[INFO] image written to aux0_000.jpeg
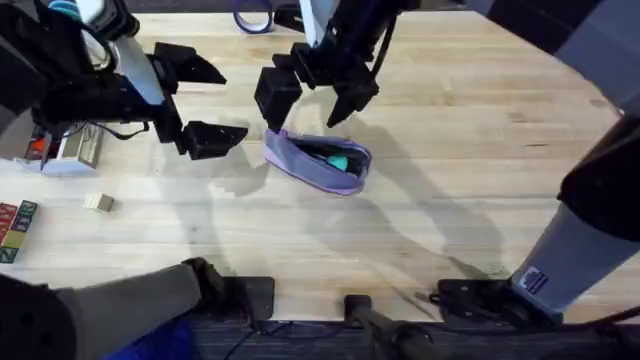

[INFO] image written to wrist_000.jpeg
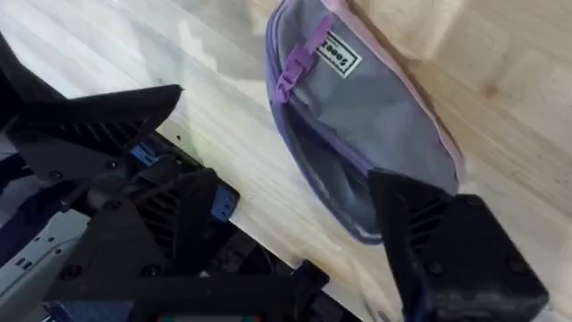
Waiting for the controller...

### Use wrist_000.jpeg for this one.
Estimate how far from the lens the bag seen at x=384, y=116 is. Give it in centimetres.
24.2

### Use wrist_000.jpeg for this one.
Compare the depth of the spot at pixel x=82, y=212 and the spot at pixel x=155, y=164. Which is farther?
spot at pixel x=155, y=164

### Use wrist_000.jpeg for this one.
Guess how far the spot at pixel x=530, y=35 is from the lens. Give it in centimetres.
23.3

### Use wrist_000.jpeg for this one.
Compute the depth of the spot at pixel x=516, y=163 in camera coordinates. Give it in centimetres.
28.0

